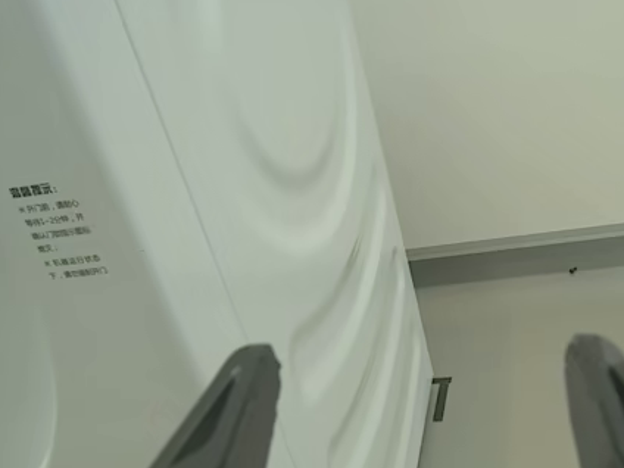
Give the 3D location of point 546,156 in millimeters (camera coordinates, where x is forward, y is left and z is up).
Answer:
(830, -281, 95)

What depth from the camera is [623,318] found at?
0.826 m

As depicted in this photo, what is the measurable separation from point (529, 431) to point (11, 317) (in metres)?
0.535

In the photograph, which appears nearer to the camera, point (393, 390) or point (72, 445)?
point (72, 445)

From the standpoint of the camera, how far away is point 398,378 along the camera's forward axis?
67.8cm

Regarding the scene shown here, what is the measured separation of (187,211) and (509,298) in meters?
0.670

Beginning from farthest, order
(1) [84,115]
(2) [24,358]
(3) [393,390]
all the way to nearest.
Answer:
(3) [393,390] → (2) [24,358] → (1) [84,115]

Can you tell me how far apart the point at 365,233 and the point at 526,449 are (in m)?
0.292

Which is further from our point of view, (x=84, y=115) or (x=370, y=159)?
(x=370, y=159)

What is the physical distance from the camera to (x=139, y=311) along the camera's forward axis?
0.339 meters

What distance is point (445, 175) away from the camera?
2.866ft

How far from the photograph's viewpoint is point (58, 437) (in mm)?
394

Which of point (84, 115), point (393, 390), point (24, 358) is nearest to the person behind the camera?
point (84, 115)

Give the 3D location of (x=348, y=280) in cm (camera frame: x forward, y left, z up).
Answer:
(57.1, -3.0, -3.5)

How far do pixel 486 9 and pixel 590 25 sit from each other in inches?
4.51

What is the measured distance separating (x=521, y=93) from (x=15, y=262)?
2.002 feet

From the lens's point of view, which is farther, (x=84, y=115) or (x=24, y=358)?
(x=24, y=358)

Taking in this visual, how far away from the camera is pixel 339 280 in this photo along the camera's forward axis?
1.804 feet

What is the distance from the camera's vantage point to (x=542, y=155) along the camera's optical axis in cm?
83.2

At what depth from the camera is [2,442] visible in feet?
1.424

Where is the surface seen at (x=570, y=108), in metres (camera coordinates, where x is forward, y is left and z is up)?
(0.794, -0.296, 0.148)

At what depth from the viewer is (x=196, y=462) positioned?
0.086 metres

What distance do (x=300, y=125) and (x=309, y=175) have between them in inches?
1.38
